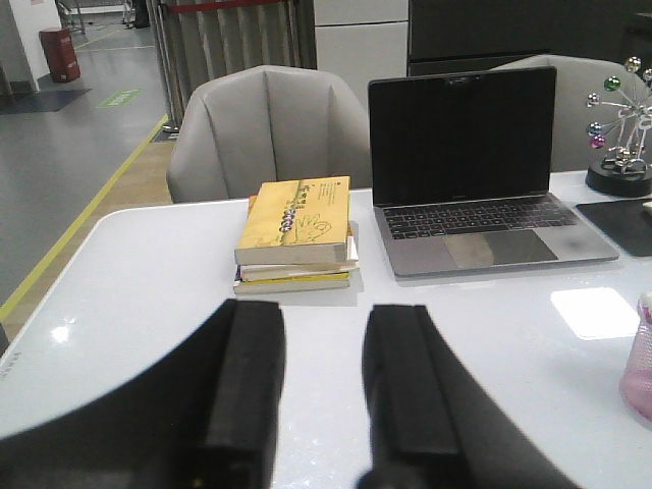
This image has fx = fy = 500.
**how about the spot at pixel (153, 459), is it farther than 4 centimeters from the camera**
Yep

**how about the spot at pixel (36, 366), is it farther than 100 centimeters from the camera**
Nope

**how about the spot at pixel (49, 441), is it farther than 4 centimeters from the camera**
Yep

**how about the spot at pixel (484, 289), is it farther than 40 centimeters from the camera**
Yep

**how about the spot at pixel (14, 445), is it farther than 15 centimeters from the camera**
Nope

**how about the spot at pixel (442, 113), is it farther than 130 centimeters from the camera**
Nope

